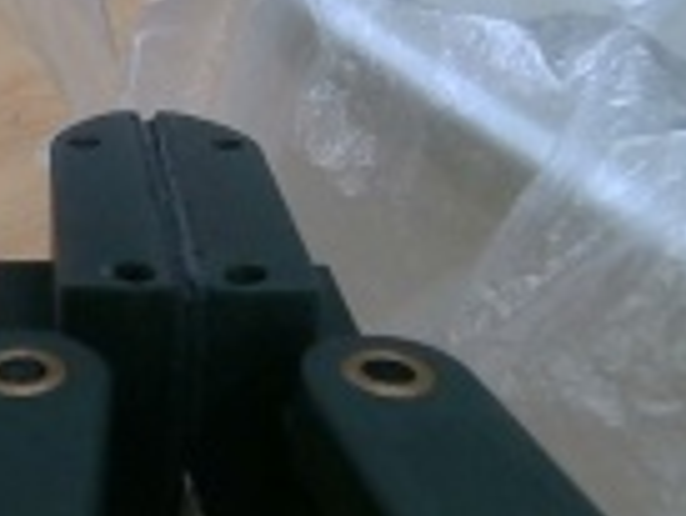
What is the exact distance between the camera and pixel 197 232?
9.3cm

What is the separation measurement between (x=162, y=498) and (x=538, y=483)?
32mm

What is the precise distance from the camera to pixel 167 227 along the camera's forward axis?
94mm

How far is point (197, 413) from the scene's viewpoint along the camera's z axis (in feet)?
0.29

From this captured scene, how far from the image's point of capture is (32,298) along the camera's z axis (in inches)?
3.70

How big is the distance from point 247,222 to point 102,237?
0.044ft

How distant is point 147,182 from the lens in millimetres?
101

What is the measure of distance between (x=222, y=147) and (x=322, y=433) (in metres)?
0.05

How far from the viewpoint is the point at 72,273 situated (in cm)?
8.3

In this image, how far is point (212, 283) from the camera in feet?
0.28

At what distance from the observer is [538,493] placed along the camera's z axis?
0.07 m

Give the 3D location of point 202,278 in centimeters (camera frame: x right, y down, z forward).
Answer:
(-1.1, 0.2, 8.6)

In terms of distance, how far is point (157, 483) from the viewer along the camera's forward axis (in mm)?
87

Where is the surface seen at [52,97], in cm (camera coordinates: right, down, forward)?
(-9.9, -5.5, 36.3)

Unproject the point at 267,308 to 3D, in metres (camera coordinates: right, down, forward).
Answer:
(-0.006, 0.004, 0.085)
